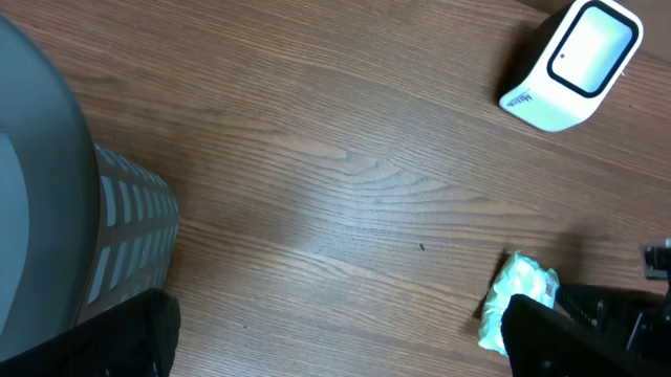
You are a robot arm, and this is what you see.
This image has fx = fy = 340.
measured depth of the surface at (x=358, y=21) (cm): 40.4
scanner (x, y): (x=576, y=61)
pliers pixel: Not in the image.
